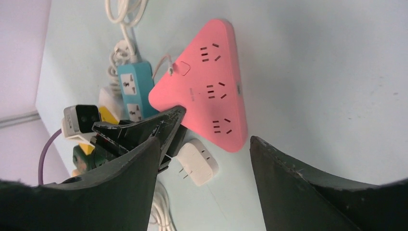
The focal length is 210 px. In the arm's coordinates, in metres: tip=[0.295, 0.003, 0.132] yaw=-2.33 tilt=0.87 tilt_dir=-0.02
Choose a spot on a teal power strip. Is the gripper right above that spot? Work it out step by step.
Teal power strip: pixel (131, 92)
Going straight down, the gripper lands at: (269, 108)
Gap right in the picture ≈ -0.215 m
Gap up in the picture ≈ 0.001 m
Picture right, in the arm's axes = (cos(yaw), sin(yaw)) = (cos(-2.33), sin(-2.33)) = (-0.688, -0.725)
Picture up, in the arm's axes = (-sin(yaw), cos(yaw)) = (0.725, -0.688)
Move = gap right × picture right + gap up × picture up = -0.215 × (-0.688, -0.725) + 0.001 × (0.725, -0.688) = (0.149, 0.155) m
Goal = tip + move = (0.295, 0.003) + (0.149, 0.155) = (0.444, 0.158) m
Distance to move = √(0.149² + 0.155²) = 0.215 m
Lined up (within 0.02 m)? 0.215 ≥ 0.02, so no
